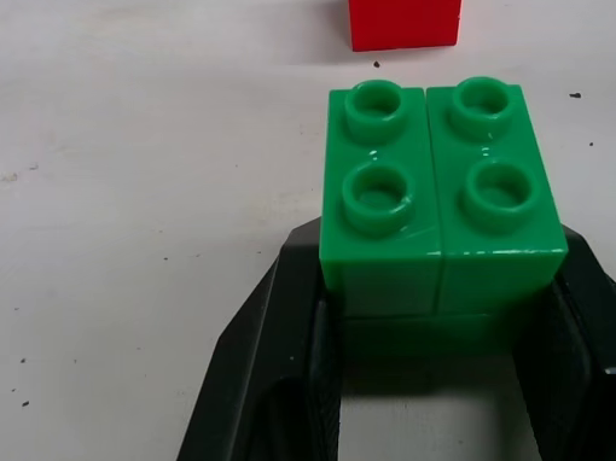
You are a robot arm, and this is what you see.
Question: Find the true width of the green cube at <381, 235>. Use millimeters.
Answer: 16 mm.

